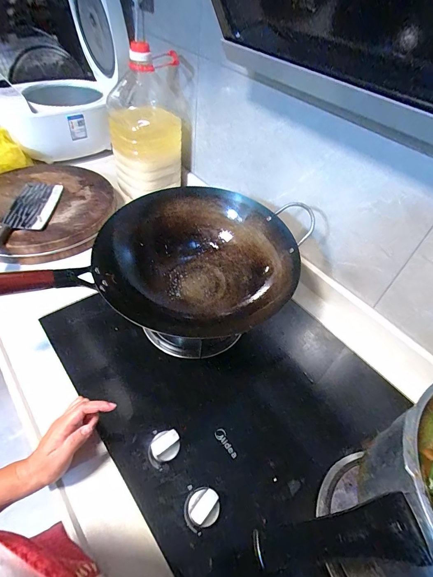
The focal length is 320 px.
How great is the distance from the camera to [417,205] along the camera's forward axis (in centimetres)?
47.9

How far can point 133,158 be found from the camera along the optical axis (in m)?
0.806

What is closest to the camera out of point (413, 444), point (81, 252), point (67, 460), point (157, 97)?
point (413, 444)

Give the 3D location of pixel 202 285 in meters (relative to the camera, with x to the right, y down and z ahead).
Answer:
(-0.027, -0.006, 0.596)

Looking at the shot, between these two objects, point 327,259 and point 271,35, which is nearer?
point 271,35

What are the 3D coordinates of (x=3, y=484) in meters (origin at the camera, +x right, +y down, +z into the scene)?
(-0.252, 0.232, 0.375)

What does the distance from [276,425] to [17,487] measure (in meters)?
0.348

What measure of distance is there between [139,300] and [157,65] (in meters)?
0.551

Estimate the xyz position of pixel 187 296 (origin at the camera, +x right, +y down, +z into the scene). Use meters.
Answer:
(-0.052, 0.014, 0.576)

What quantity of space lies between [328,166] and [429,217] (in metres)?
0.187

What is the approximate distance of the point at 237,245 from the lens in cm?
62.7

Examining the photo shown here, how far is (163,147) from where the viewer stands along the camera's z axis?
2.581ft

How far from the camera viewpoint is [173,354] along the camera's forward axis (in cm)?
55.6

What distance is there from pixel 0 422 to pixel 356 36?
1593 millimetres

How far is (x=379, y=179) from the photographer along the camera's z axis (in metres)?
0.508

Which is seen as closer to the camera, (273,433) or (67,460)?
(67,460)

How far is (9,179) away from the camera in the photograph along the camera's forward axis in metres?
0.793

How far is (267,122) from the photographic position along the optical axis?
0.616 meters

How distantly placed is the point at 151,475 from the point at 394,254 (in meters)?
0.513

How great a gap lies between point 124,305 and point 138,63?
0.532 m

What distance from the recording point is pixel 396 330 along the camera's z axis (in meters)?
0.589

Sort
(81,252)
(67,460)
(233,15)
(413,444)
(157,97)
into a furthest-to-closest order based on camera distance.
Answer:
(157,97)
(81,252)
(233,15)
(67,460)
(413,444)
